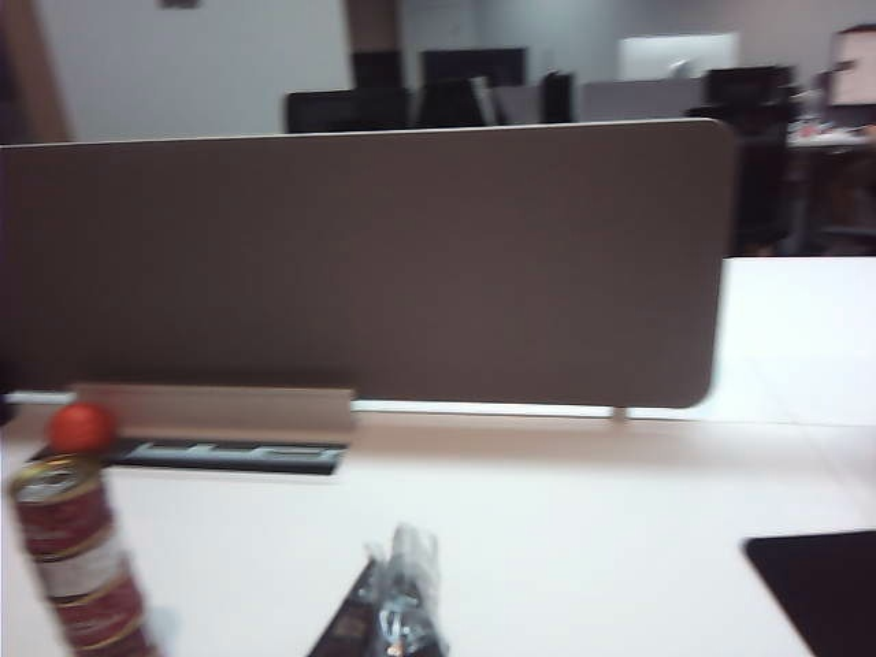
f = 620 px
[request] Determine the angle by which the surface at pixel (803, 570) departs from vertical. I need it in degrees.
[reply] 89
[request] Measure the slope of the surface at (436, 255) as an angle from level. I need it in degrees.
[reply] 88
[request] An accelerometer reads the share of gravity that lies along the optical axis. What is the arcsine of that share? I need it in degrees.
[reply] 21
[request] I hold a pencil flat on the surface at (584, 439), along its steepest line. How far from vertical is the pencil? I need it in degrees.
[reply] 90
